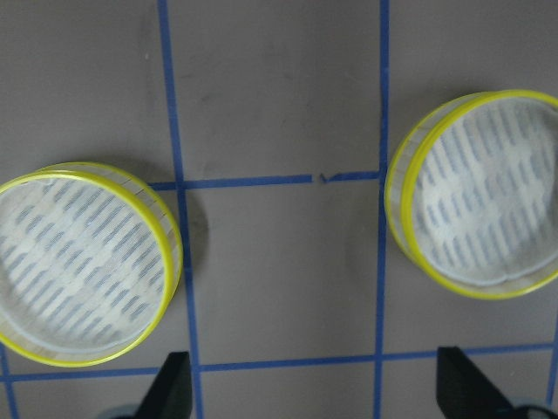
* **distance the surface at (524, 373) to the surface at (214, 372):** 41.9 cm
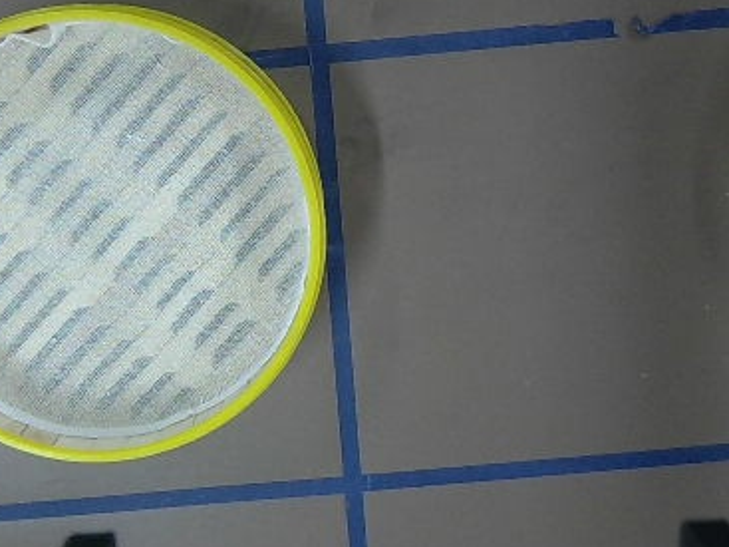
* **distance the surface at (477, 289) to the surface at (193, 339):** 15.5 cm
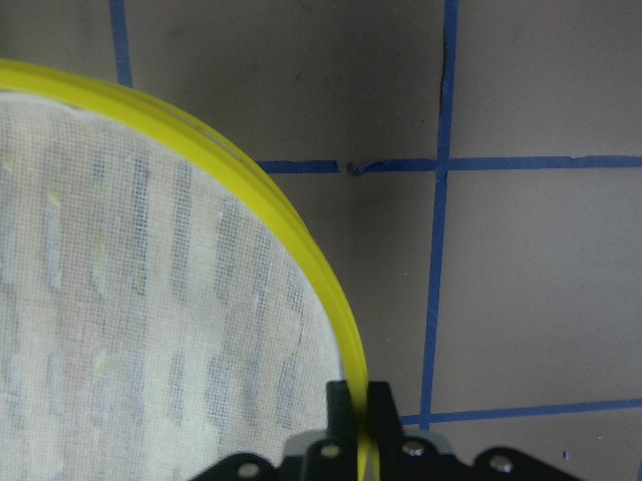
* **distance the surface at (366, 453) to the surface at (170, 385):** 8.0 cm
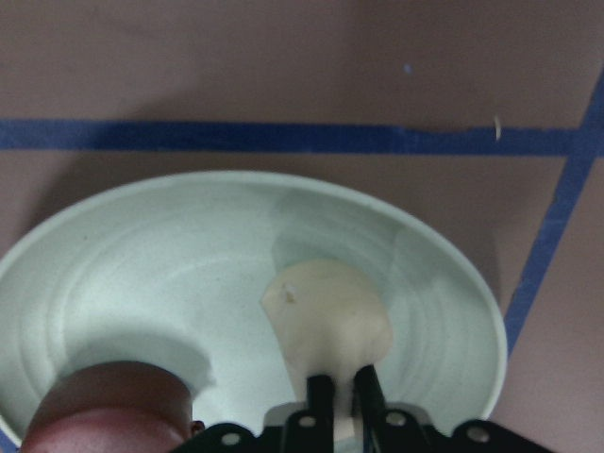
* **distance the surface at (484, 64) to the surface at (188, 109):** 9.0 cm
